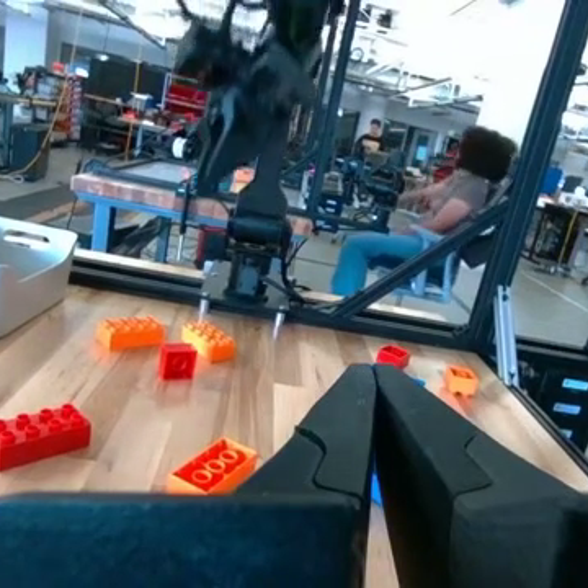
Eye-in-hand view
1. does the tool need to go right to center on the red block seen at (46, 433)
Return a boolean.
false
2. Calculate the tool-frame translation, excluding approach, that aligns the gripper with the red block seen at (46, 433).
Go 8.5 in to the left and 6.5 in down.
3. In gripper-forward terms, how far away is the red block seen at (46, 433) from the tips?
Around 8.9 in to go.
